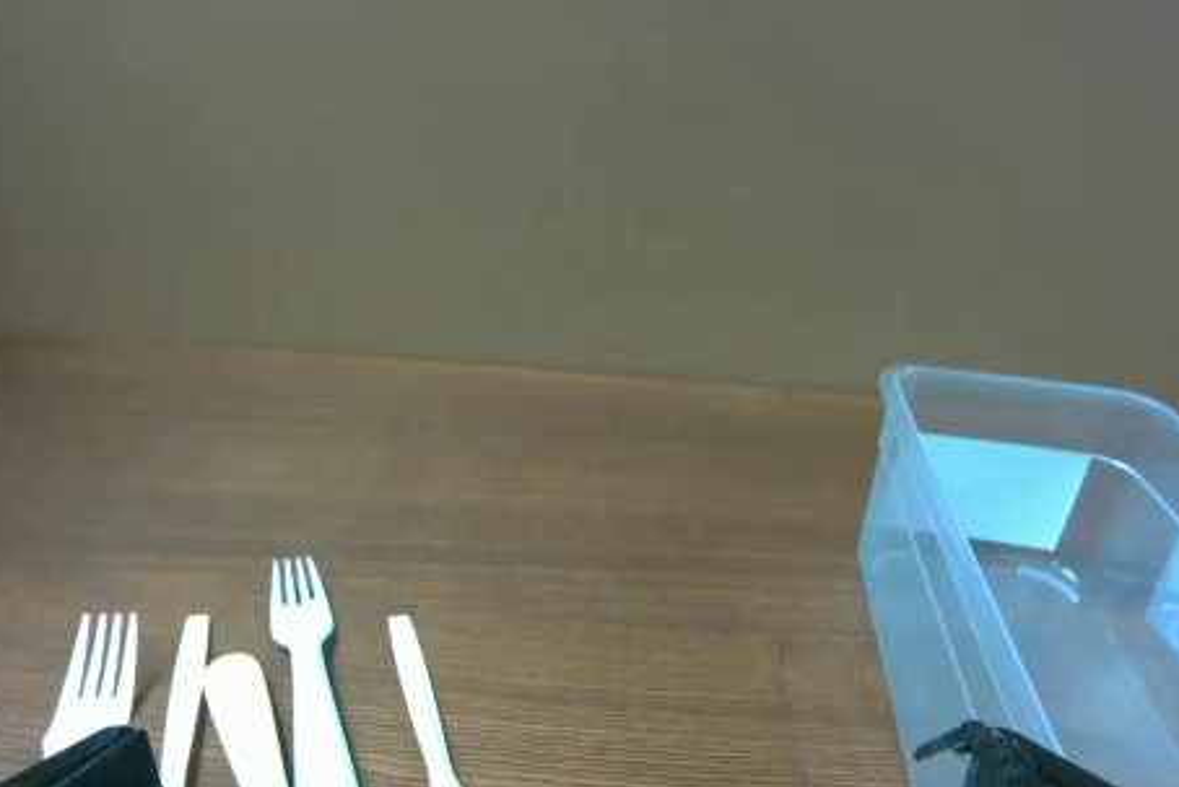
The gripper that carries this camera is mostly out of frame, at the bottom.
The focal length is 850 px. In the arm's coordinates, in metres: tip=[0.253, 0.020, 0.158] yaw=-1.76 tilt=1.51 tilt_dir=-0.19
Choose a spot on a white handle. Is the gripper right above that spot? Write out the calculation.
White handle: pixel (323, 770)
Spot straight below the gripper: below the image
Offset right in the image ≈ -0.073 m
Offset up in the image ≈ 0.137 m
Image right, in the arm's axes = (cos(yaw), sin(yaw)) = (cos(-1.76), sin(-1.76)) = (-0.188, -0.982)
Image up, in the arm's axes = (-sin(yaw), cos(yaw)) = (0.982, -0.188)
Move = offset right × image right + offset up × image up = -0.073 × (-0.188, -0.982) + 0.137 × (0.982, -0.188) = (0.148, 0.046) m
New position = tip + move = (0.253, 0.020) + (0.148, 0.046) = (0.401, 0.066) m
Length of the move = √(0.148² + 0.046²) = 0.155 m
Lined up (within 0.02 m)? 0.155 ≥ 0.02, so no
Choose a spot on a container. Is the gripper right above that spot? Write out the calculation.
Container: pixel (1115, 609)
Spot straight below the gripper: below the image
Offset right in the image ≈ 0.281 m
Offset up in the image ≈ 0.259 m
Image right, in the arm's axes = (cos(yaw), sin(yaw)) = (cos(-1.76), sin(-1.76)) = (-0.188, -0.982)
Image up, in the arm's axes = (-sin(yaw), cos(yaw)) = (0.982, -0.188)
Move = offset right × image right + offset up × image up = 0.281 × (-0.188, -0.982) + 0.259 × (0.982, -0.188) = (0.202, -0.325) m
New position = tip + move = (0.253, 0.020) + (0.202, -0.325) = (0.455, -0.305) m
Length of the move = √(0.202² + (-0.325)²) = 0.383 m
Lined up (within 0.02 m)? 0.383 ≥ 0.02, so no
